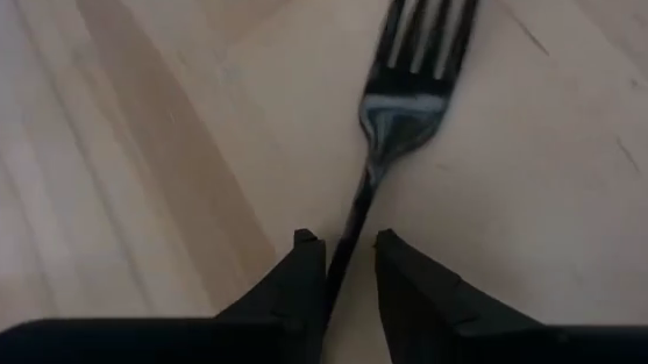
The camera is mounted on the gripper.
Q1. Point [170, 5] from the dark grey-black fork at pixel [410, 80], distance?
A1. 8.8 cm

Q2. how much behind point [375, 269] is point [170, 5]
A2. 2.9 cm

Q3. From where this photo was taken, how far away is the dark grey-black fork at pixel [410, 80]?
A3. 10.1 cm

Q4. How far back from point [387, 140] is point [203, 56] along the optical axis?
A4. 2.4 cm

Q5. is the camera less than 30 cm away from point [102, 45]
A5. yes

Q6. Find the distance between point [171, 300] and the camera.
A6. 11.7 cm

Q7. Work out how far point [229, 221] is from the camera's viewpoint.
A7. 11.4 cm

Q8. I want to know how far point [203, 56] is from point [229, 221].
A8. 5.5 cm

